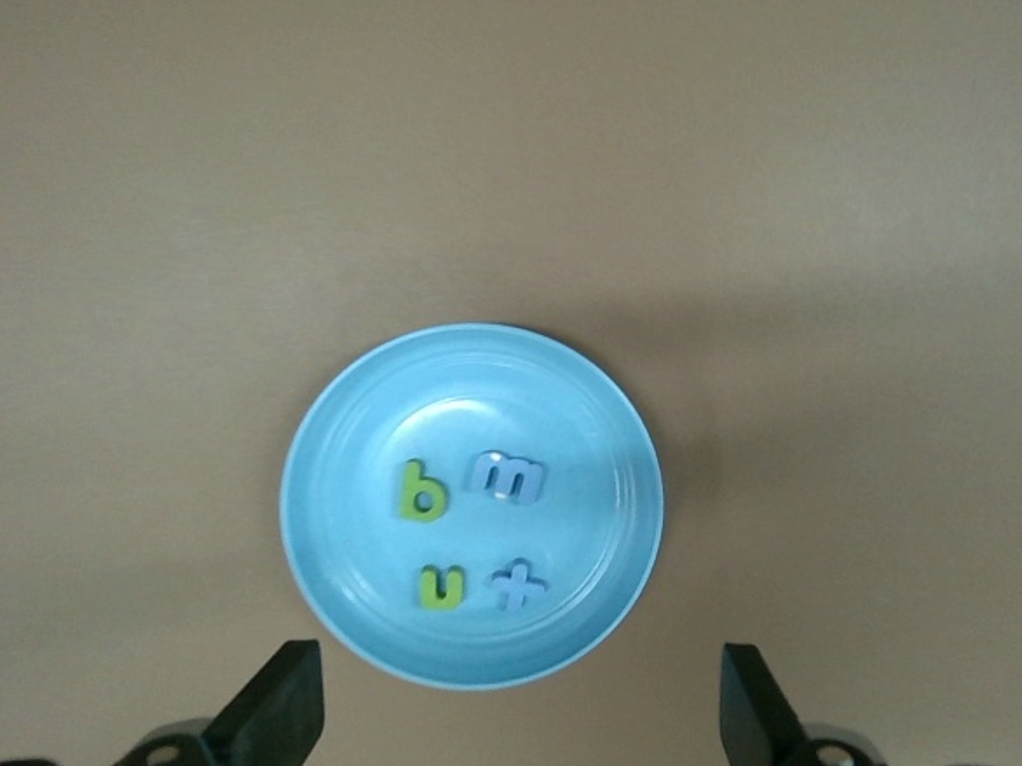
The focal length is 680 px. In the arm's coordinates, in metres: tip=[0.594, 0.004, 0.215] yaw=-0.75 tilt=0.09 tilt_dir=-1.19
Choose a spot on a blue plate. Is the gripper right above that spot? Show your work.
Blue plate: at (471, 505)
Spot straight below the gripper: (513, 491)
Error right in the picture ≈ -0.024 m
Error up in the picture ≈ -0.008 m
Picture right, in the arm's axes = (cos(yaw), sin(yaw)) = (cos(-0.75), sin(-0.75)) = (0.732, -0.682)
Picture up, in the arm's axes = (-sin(yaw), cos(yaw)) = (0.682, 0.732)
Move = error right × picture right + error up × picture up = -0.024 × (0.732, -0.682) + (-0.008) × (0.682, 0.732) = (-0.023, 0.011) m
New position = tip + move = (0.594, 0.004) + (-0.023, 0.011) = (0.571, 0.015) m
Length of the move = √((-0.023)² + 0.011²) = 0.025 m
Lined up (within 0.02 m)? 0.025 ≥ 0.02, so no
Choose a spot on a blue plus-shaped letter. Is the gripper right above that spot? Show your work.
Blue plus-shaped letter: at (513, 583)
Spot straight below the gripper: (513, 491)
Error right in the picture ≈ -0.002 m
Error up in the picture ≈ -0.052 m
Picture right, in the arm's axes = (cos(yaw), sin(yaw)) = (cos(-0.75), sin(-0.75)) = (0.732, -0.682)
Picture up, in the arm's axes = (-sin(yaw), cos(yaw)) = (0.682, 0.732)
Move = error right × picture right + error up × picture up = -0.002 × (0.732, -0.682) + (-0.052) × (0.682, 0.732) = (-0.037, -0.037) m
New position = tip + move = (0.594, 0.004) + (-0.037, -0.037) = (0.557, -0.033) m
Length of the move = √((-0.037)² + (-0.037)²) = 0.052 m
Lined up (within 0.02 m)? 0.052 ≥ 0.02, so no
